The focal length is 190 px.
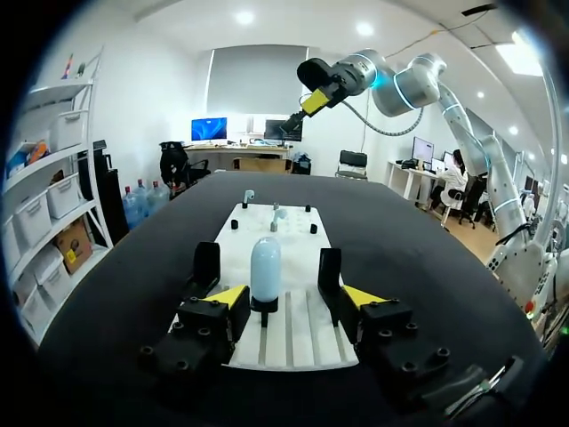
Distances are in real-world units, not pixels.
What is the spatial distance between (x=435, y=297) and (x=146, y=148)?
2.664 meters

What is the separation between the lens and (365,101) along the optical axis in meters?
2.338

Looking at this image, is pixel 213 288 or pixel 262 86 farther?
pixel 262 86

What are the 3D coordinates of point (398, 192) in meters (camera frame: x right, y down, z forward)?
(1.693, -0.393, 2.663)

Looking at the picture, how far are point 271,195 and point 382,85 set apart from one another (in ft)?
1.281

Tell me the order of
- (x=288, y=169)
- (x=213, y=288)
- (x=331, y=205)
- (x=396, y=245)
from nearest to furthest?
(x=213, y=288) → (x=396, y=245) → (x=331, y=205) → (x=288, y=169)

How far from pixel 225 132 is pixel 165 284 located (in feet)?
8.841

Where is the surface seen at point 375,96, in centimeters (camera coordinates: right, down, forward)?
(20.6, -30.3, 36.7)

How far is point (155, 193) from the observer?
145.1 centimetres

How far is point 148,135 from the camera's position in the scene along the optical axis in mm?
1631

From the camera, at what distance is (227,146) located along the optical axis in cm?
212.0

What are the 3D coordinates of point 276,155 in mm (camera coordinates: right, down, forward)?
(-199, -743, 2167)

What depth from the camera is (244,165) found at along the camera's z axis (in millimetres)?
1427

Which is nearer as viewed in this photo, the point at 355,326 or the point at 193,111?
the point at 355,326

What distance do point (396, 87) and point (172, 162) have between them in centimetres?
211.7

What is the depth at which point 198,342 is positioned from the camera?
5.7cm

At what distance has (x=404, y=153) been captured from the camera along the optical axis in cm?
253.8

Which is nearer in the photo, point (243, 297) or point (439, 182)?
point (243, 297)

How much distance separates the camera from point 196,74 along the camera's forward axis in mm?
2096

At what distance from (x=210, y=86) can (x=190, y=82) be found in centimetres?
37.7

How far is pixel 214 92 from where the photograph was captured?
7.432 ft

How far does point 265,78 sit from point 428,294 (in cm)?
301.8

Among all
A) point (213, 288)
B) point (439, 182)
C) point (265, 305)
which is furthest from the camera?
point (439, 182)
